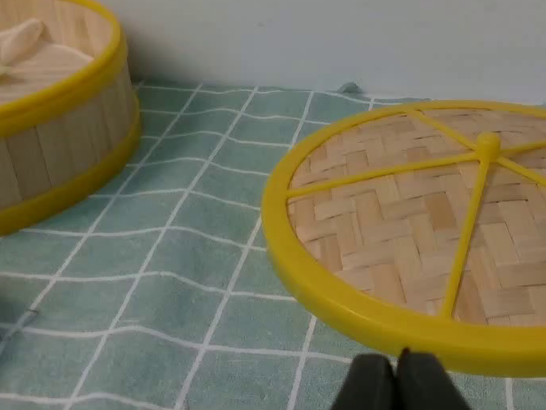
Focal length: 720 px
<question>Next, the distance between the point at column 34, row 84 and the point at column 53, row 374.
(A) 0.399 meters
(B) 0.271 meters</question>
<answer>B</answer>
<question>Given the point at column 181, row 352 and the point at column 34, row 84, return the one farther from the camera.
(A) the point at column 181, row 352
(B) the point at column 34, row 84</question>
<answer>B</answer>
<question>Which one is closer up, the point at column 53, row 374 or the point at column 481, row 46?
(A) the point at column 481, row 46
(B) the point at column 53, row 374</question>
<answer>B</answer>
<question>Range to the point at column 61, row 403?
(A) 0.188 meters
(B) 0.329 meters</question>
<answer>B</answer>
